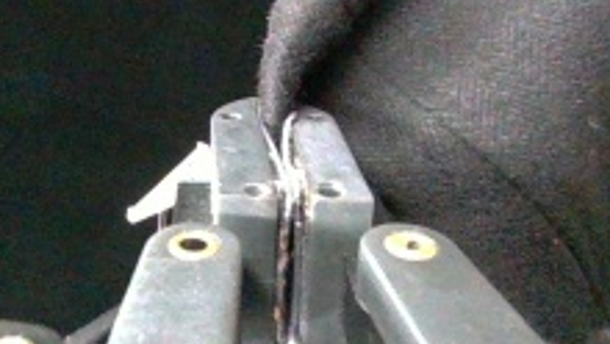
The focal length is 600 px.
Give the depth of the spot at pixel (167, 162) relative to the camera.
=> 1.36 m
Give me the range from the camera to the spot at pixel (156, 20).
=> 1.24 m
Please report the distance between the lens and the spot at pixel (26, 145).
=> 1.18 m
What's the length of the vector from the spot at pixel (228, 62) to the spot at pixel (162, 18)?
=> 0.19 m
Guess how far the spot at pixel (56, 40) is from the lens.
=> 1.14 m
Q: distance between the spot at pixel (167, 162) and the spot at pixel (56, 40)?
=> 0.37 m
Judging from the image, how far is the spot at pixel (26, 59) from the spot at pixel (156, 20)?
=> 0.28 m
